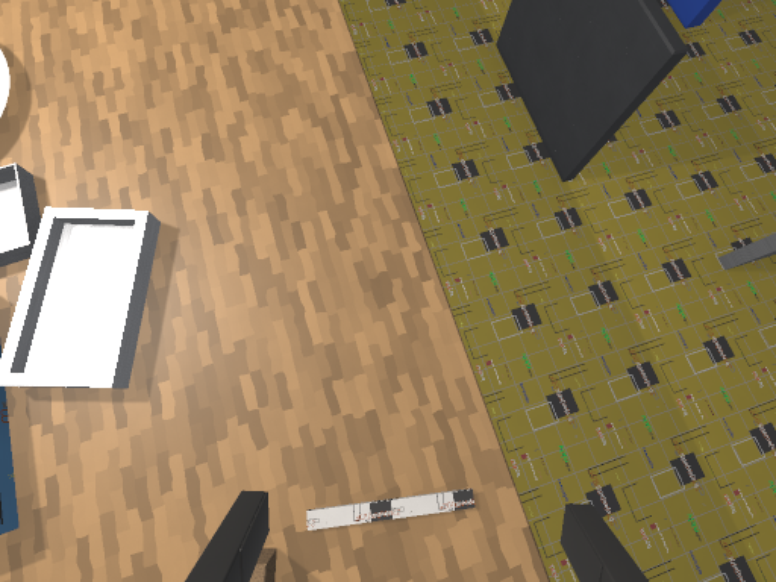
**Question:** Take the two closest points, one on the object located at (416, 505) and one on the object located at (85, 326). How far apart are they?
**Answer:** 6.6in

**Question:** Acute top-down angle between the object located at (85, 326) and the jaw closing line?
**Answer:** 89°

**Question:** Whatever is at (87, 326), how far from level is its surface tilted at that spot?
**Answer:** 0°

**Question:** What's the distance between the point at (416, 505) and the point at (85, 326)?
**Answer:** 11.4in

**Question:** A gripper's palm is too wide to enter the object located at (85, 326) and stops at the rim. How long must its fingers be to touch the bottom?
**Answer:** 0.5in

